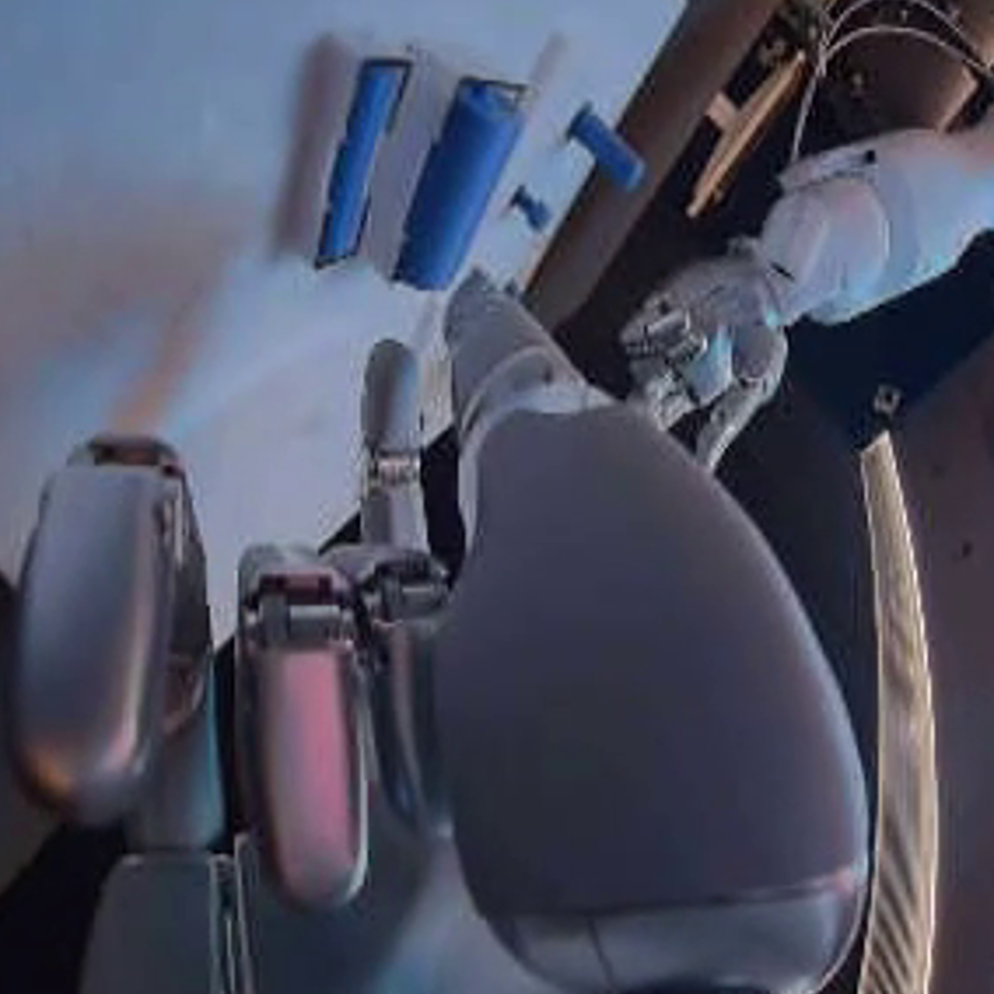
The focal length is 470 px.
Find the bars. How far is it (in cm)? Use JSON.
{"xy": [460, 183], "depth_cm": 14.1}
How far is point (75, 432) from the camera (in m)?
0.106
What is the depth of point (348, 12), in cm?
9.4
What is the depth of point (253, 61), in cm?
8.5
